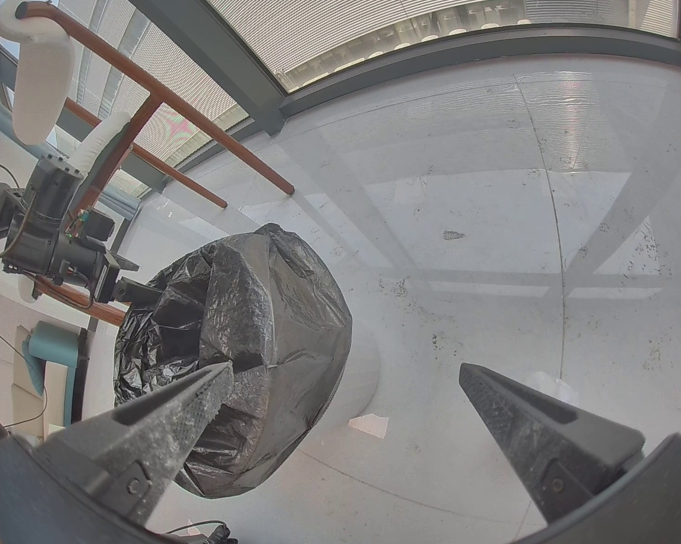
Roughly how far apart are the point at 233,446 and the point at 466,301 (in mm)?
313

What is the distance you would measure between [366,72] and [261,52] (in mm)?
415

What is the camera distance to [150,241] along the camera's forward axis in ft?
4.094

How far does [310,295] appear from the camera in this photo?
185 millimetres

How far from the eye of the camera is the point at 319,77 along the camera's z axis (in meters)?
0.699

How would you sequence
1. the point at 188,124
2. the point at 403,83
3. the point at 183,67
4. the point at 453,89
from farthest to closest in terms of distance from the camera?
the point at 188,124
the point at 183,67
the point at 403,83
the point at 453,89

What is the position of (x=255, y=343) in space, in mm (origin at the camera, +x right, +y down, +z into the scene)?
(-53, 45, 144)

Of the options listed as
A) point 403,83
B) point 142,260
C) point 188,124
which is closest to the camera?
point 403,83

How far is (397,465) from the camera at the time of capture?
27.9cm

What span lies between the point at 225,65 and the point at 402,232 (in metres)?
0.785

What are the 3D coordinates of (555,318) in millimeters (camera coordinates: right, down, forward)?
(275, 66, 240)

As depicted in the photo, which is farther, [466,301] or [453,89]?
[453,89]

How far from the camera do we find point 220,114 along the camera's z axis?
0.922 meters

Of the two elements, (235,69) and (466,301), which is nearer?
(466,301)

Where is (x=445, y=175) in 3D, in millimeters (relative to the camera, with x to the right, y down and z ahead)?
(193, -175, 392)

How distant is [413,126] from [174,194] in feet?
4.907

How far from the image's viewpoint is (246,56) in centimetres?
61.6

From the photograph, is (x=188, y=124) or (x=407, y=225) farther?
(x=188, y=124)

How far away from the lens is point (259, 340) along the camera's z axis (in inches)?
5.67

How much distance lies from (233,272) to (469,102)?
57.9 cm

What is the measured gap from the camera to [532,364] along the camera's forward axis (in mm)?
239

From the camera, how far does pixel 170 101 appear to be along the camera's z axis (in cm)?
32.6

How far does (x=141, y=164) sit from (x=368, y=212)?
193.7 centimetres
